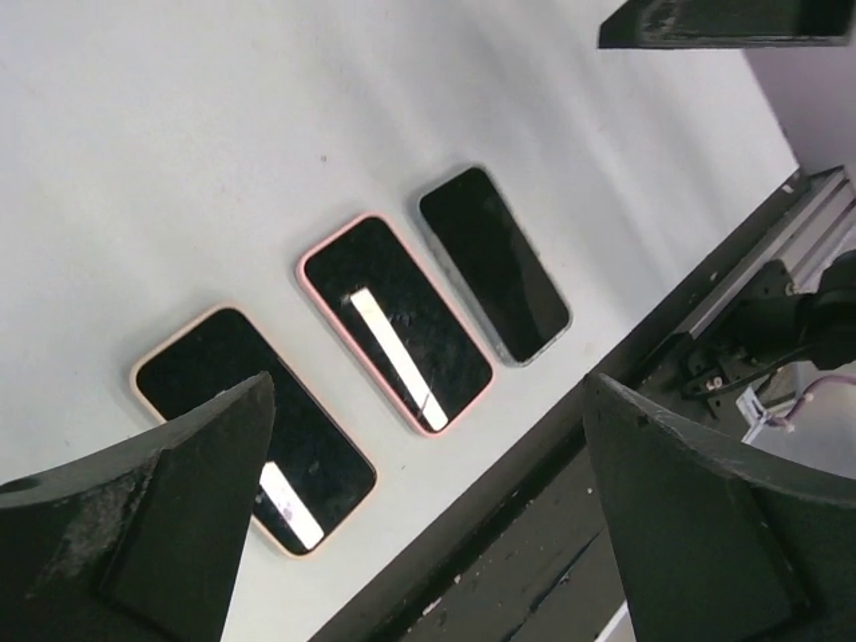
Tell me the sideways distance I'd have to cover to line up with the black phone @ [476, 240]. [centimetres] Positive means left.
-3.5
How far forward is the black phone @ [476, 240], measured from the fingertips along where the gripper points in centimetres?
21.3
